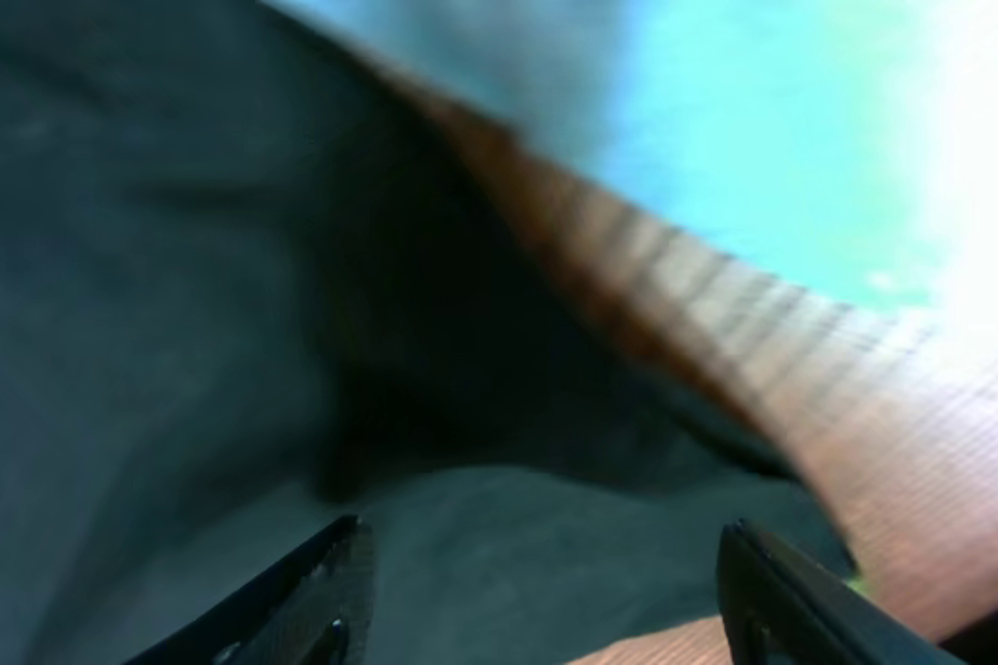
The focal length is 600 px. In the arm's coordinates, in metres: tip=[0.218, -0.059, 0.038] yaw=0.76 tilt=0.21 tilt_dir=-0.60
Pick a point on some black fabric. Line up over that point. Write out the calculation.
Black fabric: pixel (278, 350)
Spot straight below the gripper: (536, 354)
Error right in the image ≈ -0.058 m
Error up in the image ≈ 0.001 m
Image right, in the arm's axes = (cos(yaw), sin(yaw)) = (cos(0.76), sin(0.76)) = (0.725, 0.689)
Image up, in the arm's axes = (-sin(yaw), cos(yaw)) = (-0.689, 0.725)
Move = error right × image right + error up × image up = -0.058 × (0.725, 0.689) + 0.001 × (-0.689, 0.725) = (-0.043, -0.039) m
New position = tip + move = (0.218, -0.059) + (-0.043, -0.039) = (0.175, -0.098) m
Length of the move = √((-0.043)² + (-0.039)²) = 0.058 m
Lined up before the move (within 0.02 m)? 0.058 ≥ 0.02, so no
